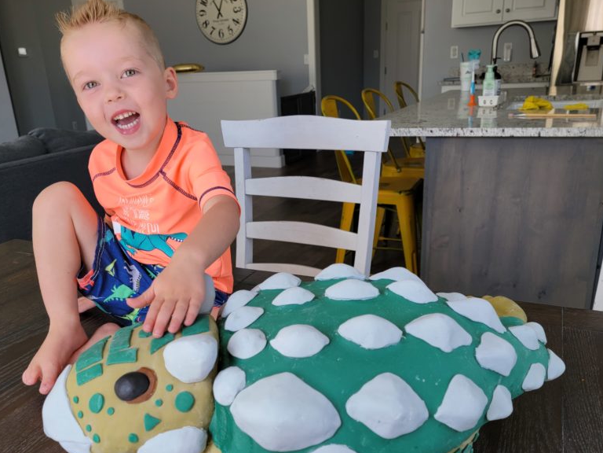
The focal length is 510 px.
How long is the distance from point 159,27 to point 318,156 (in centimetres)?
280

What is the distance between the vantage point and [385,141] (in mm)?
1079

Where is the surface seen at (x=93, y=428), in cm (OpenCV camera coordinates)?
(-15, 15, 36)

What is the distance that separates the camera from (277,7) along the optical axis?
610 centimetres

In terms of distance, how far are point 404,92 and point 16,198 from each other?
672 centimetres

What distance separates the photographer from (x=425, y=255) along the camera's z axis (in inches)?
75.4

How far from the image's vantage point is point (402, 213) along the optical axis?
226 cm

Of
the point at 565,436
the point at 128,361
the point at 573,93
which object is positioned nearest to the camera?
the point at 128,361

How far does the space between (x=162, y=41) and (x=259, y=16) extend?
1391 millimetres

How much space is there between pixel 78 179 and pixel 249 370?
8.26 feet

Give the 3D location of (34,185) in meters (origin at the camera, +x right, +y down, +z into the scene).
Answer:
(-1.26, -0.19, 2.37)

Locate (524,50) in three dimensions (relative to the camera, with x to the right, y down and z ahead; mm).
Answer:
(1934, -1520, 4601)

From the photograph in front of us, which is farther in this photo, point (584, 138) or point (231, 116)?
point (231, 116)

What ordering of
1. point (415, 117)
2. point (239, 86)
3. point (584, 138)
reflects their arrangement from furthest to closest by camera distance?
point (239, 86), point (415, 117), point (584, 138)

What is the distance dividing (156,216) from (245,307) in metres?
0.49

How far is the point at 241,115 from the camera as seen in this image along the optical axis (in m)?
5.59

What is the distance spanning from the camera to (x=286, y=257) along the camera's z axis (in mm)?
2936

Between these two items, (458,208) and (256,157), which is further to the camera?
(256,157)

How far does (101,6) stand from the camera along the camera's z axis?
2.30 feet

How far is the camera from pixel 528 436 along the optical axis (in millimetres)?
498

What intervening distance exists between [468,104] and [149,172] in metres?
2.02

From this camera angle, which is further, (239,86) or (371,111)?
(239,86)

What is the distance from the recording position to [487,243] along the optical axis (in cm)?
182
